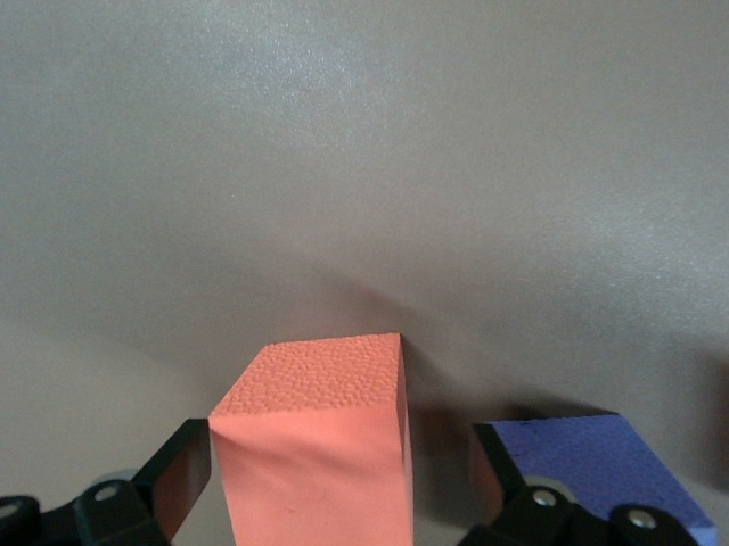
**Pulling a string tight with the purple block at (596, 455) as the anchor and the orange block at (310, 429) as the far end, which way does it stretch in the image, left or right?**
left

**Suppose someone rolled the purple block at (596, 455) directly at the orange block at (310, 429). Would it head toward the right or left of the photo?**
left

